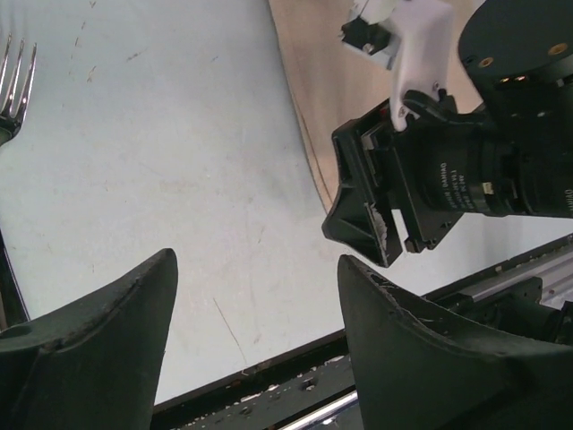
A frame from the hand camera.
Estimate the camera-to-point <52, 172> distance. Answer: 9.2 inches
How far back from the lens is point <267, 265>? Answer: 13.2 inches
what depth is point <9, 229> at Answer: 8.9 inches
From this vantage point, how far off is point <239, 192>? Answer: 12.3 inches
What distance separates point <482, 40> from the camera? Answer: 6.3 inches
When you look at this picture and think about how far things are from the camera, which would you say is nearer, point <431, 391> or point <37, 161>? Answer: point <431, 391>
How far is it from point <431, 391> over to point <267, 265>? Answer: 10.6 inches
